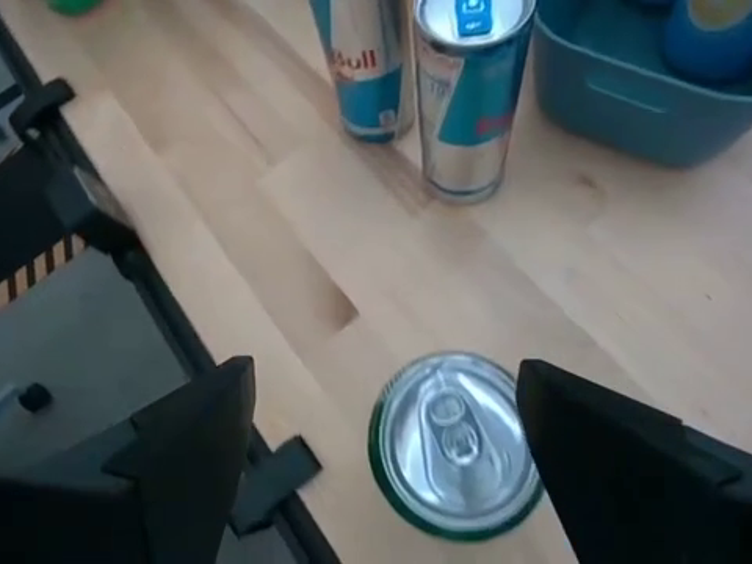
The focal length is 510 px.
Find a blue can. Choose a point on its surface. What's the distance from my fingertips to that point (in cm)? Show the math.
Where the fingertips would meet: at (387, 372), depth ≈ 10.9 cm
Blue can: at (472, 32), depth ≈ 21.7 cm
Ahead = object depth - fingertip depth = 21.7 - 10.9 = 10.8 cm
Right of the fingertips ≈ 4.7 cm
Down from the fingertips ≈ -12.7 cm
Total distance = √(ahead² + right² + down²) = √(10.8² + 4.7² + (-12.7)²) = 17.3 cm
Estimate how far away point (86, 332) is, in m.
1.215
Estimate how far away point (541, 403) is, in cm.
9.5
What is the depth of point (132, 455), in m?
0.064
